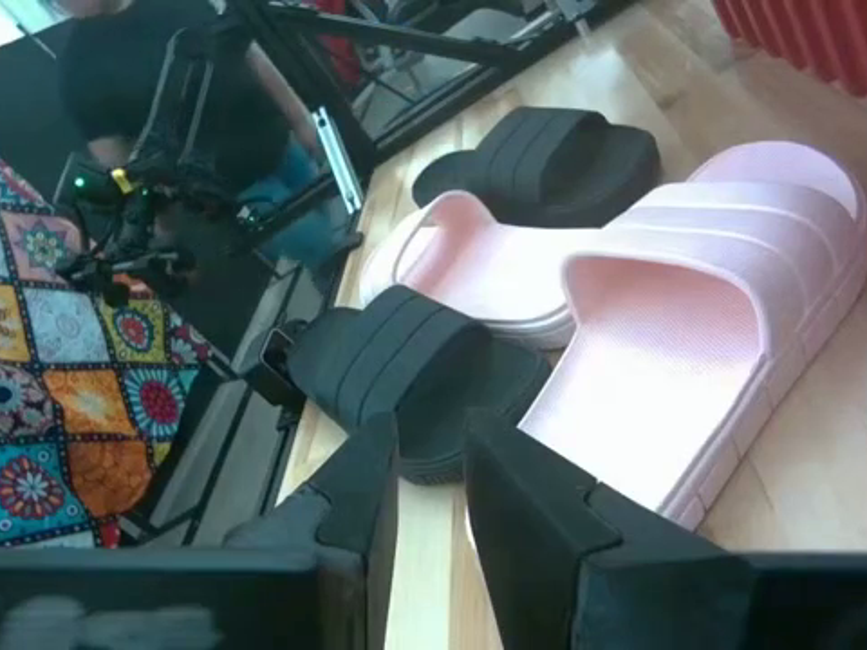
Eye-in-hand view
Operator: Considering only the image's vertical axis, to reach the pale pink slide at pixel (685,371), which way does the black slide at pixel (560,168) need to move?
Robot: down
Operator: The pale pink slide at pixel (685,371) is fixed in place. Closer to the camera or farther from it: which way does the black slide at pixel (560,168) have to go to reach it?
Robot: closer
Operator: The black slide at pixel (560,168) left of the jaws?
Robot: no
